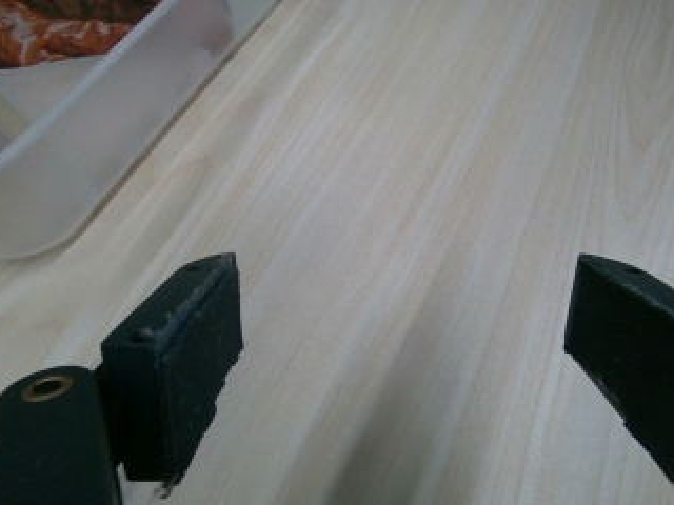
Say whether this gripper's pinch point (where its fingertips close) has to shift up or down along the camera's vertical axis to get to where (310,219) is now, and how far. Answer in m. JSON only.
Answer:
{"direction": "up", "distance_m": 0.020}

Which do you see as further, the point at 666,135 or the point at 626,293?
the point at 666,135

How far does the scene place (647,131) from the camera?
0.665ft

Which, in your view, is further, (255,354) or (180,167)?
(180,167)

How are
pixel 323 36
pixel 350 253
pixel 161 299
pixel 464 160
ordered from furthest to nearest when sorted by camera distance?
pixel 323 36
pixel 464 160
pixel 350 253
pixel 161 299

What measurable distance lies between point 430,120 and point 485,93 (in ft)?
0.110

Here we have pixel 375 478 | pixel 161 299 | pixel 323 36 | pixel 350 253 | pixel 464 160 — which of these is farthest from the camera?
pixel 323 36

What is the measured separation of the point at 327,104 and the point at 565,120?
0.361 feet

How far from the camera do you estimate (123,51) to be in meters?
0.149

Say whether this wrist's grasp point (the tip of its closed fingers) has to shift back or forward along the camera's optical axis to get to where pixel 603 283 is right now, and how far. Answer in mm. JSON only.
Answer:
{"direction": "back", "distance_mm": 29}

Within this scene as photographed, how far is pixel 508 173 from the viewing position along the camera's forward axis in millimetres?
190

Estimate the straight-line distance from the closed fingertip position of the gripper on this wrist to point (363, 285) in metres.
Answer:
0.053

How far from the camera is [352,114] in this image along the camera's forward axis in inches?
8.05

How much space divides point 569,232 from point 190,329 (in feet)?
0.511

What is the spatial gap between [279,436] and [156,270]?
2.89 inches

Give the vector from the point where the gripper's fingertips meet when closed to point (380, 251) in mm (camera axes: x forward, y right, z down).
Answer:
(59, 0, -8)

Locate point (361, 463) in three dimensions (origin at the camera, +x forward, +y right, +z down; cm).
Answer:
(13.7, 0.7, 6.4)

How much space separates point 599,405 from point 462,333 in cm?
4.9

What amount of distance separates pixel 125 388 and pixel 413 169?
149 mm

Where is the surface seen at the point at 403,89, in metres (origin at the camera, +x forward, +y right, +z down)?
(0.213, 0.031, -0.077)

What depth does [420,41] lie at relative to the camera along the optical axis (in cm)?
22.9

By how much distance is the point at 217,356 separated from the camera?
0.084 m

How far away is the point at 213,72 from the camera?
0.707 feet

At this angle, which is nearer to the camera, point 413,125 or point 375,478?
point 375,478

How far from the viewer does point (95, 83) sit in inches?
5.61

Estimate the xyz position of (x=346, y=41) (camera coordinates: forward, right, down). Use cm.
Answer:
(22.8, 0.5, -10.6)

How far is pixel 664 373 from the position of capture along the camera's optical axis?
70 millimetres
